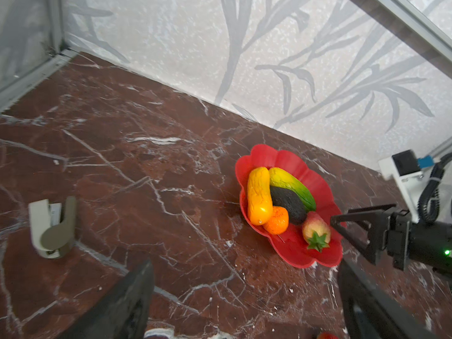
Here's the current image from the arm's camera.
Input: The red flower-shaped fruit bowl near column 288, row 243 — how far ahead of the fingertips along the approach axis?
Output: about 21.7 cm
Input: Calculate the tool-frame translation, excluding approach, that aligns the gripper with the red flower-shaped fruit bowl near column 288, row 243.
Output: right 8.5 cm and down 23.3 cm
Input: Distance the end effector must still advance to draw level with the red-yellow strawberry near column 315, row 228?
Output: about 21.8 cm
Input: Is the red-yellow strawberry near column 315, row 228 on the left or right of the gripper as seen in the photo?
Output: right
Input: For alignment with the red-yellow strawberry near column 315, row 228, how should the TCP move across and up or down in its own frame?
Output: right 13.1 cm and down 19.8 cm
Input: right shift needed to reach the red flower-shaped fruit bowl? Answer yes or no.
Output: yes
